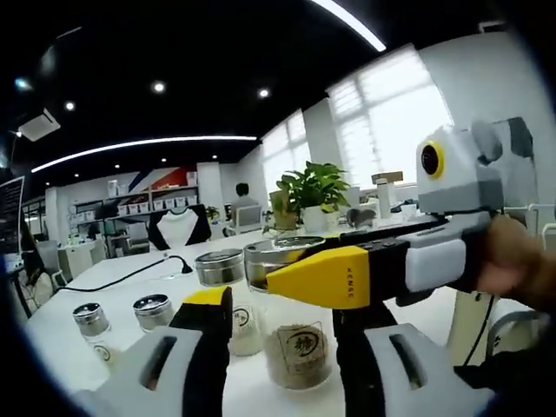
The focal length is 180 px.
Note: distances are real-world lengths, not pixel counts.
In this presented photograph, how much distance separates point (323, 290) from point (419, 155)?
129 millimetres

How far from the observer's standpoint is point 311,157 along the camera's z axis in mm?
3063

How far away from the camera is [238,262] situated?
16.8 centimetres

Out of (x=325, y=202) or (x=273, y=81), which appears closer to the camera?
(x=325, y=202)

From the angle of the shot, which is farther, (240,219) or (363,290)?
(240,219)

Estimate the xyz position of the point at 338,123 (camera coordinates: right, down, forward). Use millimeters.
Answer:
(834, -1273, 2503)

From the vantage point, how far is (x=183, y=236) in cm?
106.5

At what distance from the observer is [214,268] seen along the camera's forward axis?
156 mm

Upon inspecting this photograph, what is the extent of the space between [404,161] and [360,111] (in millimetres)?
931

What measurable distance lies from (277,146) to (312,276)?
406.4 centimetres

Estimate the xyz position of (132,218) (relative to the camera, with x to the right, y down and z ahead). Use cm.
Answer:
(-398.1, 30.2, 357.6)

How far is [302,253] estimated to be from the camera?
0.093m

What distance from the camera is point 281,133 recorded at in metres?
3.699

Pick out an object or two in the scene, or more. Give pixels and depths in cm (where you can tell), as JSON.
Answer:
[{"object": "white table", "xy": [61, 330]}, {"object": "seasoning bottle", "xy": [300, 352]}, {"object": "wider steel-lidded jar", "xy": [219, 266], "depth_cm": 15.7}, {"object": "potted plant", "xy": [308, 187], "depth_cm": 86.6}, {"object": "black cable", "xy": [130, 274]}, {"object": "small bottle", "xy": [244, 318], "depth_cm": 15.7}]

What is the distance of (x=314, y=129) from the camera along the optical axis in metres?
2.900

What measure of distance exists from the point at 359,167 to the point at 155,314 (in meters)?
2.617

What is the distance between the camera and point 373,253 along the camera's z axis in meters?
0.066

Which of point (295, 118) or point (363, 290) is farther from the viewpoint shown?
point (295, 118)
